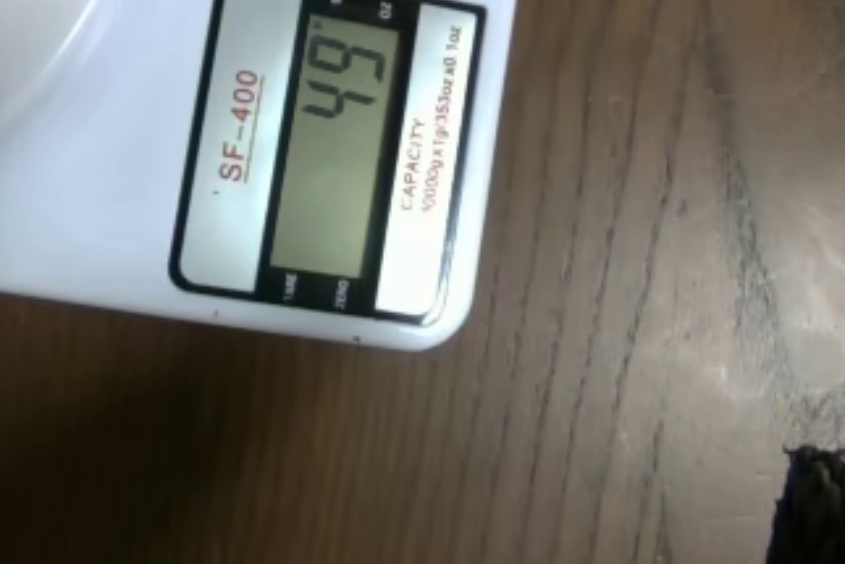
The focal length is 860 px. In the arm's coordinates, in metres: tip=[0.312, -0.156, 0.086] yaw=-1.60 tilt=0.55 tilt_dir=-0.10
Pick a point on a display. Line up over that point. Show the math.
Display: at (339, 132)
Going straight down, the gripper lands at: (360, 399)
Offset right in the image ≈ -0.005 m
Offset up in the image ≈ 0.057 m
Image right, in the arm's axes = (cos(yaw), sin(yaw)) = (cos(-1.60), sin(-1.60)) = (-0.029, -1.000)
Image up, in the arm's axes = (-sin(yaw), cos(yaw)) = (1.000, -0.029)
Move = offset right × image right + offset up × image up = -0.005 × (-0.029, -1.000) + 0.057 × (1.000, -0.029) = (0.057, 0.003) m
Goal = tip + move = (0.312, -0.156) + (0.057, 0.003) = (0.369, -0.153) m
Length of the move = √(0.057² + 0.003²) = 0.057 m
Lined up already (within 0.02 m)? 0.057 ≥ 0.02, so no
